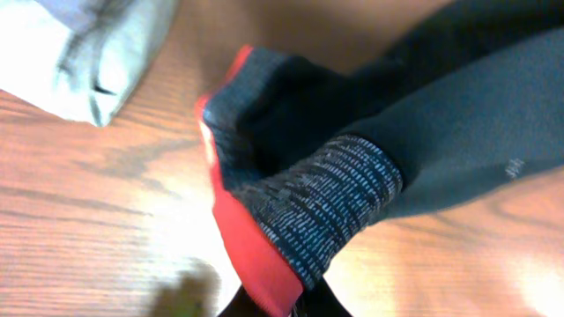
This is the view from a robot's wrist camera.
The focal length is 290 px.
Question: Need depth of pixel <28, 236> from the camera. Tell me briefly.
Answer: Pixel <28, 236> is at a depth of 25cm.

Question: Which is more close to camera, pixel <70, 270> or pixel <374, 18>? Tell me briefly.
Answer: Of pixel <374, 18> and pixel <70, 270>, the one nearer the lens is pixel <70, 270>.

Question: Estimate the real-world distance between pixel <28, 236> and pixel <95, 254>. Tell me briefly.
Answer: The direct distance between pixel <28, 236> and pixel <95, 254> works out to 6cm.

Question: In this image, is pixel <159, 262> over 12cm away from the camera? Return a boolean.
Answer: True

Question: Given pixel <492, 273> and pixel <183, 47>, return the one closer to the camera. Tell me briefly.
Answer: Of pixel <492, 273> and pixel <183, 47>, the one in front from the camera's view is pixel <183, 47>.

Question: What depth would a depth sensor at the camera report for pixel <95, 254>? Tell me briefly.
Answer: The distance from the camera to pixel <95, 254> is 26cm.

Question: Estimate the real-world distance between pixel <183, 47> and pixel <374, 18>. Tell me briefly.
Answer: Pixel <374, 18> lies at a distance from pixel <183, 47> of about 20cm.

